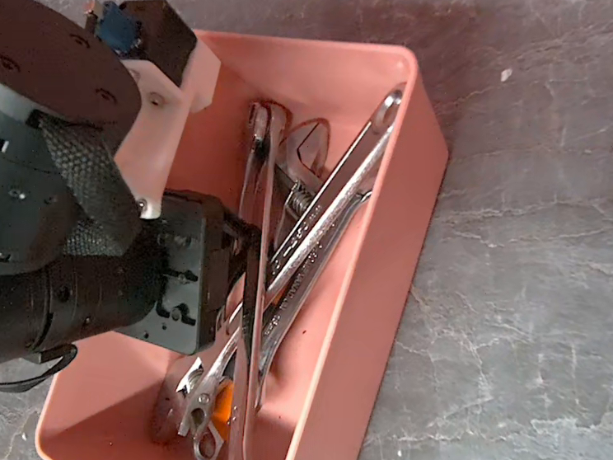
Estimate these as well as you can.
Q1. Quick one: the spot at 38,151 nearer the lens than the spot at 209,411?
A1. yes

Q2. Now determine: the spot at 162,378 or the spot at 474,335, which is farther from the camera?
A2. spot at 162,378

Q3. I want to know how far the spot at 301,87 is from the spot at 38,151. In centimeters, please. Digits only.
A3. 19.1

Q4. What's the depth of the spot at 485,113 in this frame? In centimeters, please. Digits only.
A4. 31.0

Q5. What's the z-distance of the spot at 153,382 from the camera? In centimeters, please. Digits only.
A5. 36.1

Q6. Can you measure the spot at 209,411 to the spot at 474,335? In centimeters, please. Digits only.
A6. 15.0

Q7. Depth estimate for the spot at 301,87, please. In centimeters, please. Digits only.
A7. 32.8

